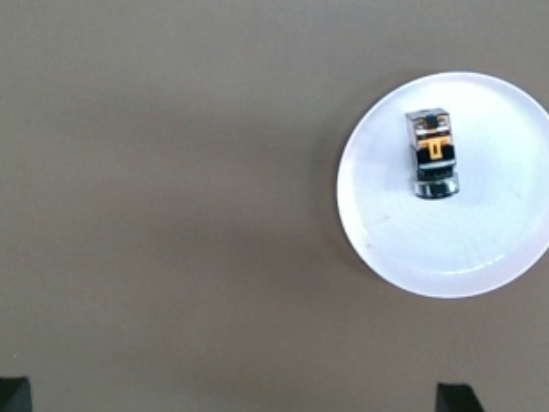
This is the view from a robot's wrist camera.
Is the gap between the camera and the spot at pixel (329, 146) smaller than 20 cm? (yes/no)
no

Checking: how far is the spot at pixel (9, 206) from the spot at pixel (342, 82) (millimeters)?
294 mm

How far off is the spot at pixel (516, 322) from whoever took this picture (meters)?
0.59 m

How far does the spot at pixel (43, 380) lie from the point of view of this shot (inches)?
24 in

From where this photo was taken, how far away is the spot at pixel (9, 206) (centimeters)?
58 cm

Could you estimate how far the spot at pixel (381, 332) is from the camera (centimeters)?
60 cm

